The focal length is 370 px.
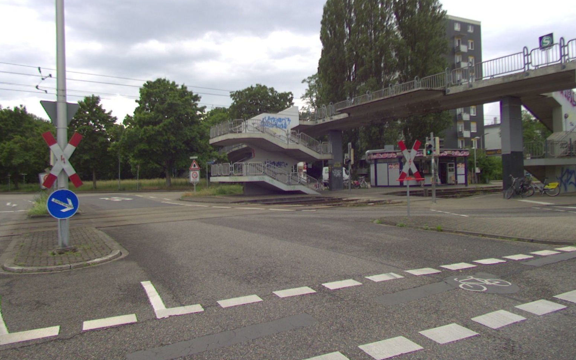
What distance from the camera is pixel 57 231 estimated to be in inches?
425

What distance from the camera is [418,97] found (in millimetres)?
22487

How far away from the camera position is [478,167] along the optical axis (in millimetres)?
38485

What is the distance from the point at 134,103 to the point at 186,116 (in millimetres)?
6537

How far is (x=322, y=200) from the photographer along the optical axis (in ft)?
80.1

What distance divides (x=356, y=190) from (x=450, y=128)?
31288 millimetres

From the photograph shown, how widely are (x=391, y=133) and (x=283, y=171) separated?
103 ft

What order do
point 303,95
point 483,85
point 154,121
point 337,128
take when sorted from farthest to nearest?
point 303,95
point 154,121
point 337,128
point 483,85

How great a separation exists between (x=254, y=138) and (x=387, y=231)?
55.2 ft

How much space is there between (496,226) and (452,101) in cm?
1442

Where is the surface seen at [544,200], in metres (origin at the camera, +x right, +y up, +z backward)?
(11.45, -0.89, -17.64)

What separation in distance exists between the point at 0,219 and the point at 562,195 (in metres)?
27.4

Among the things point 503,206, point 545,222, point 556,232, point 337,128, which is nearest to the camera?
point 556,232

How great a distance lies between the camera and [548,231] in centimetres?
848

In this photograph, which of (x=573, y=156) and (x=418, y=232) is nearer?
(x=418, y=232)

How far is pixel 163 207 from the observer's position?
794 inches

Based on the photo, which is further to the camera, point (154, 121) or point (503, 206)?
point (154, 121)

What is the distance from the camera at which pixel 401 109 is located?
81.8 ft

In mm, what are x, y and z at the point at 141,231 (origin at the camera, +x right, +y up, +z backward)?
(-4296, -1472, -10688)

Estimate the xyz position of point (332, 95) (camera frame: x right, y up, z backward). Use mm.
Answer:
(7249, 13458, -61757)

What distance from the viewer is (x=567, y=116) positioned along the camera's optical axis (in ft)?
74.5

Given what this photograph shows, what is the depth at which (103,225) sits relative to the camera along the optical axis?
43.4 ft

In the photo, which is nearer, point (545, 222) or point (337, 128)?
point (545, 222)
